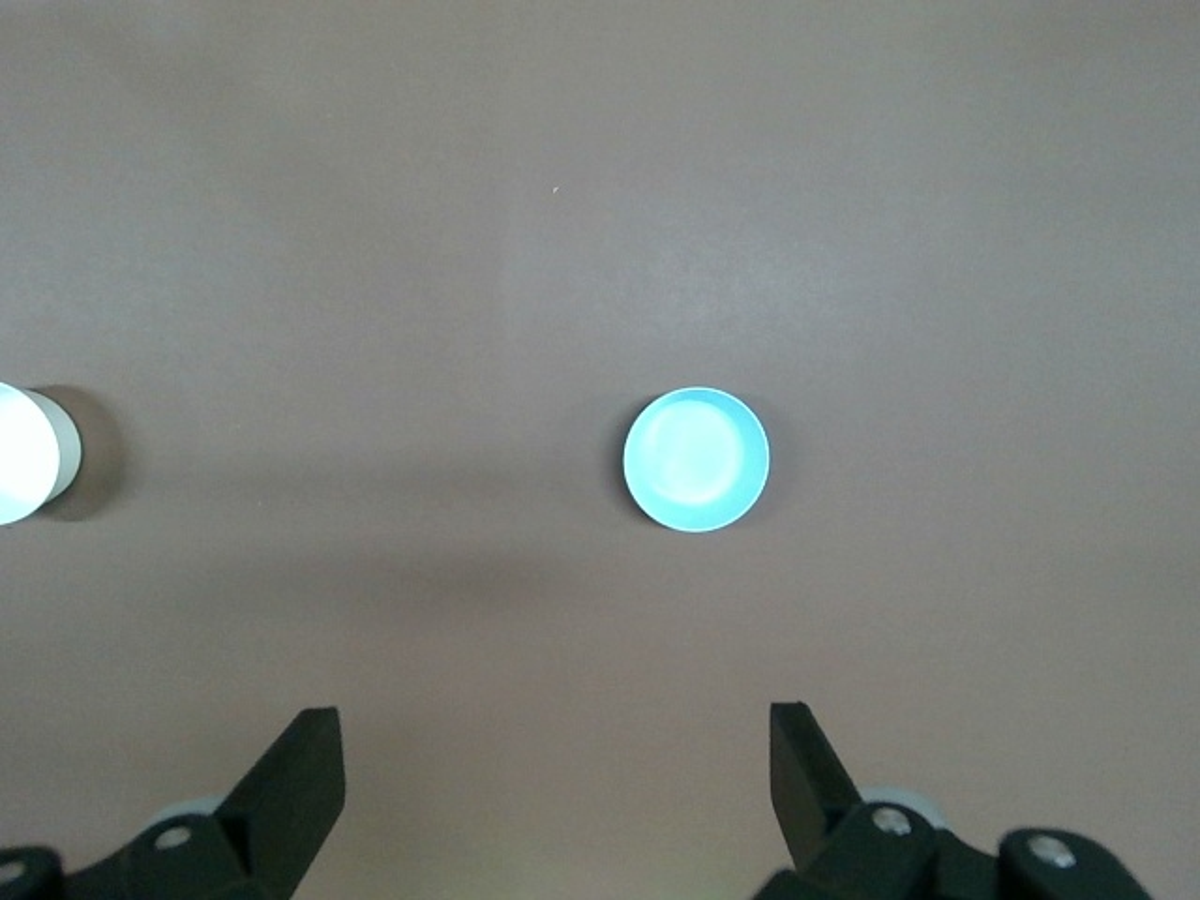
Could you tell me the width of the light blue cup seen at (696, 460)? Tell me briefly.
The light blue cup seen at (696, 460) measures 4.7 inches across.
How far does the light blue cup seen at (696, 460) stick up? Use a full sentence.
In this pose, the height of the light blue cup seen at (696, 460) is 1.0 inches.
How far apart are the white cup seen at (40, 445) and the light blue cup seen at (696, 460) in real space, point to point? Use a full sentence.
The distance of the white cup seen at (40, 445) from the light blue cup seen at (696, 460) is about 21.6 inches.
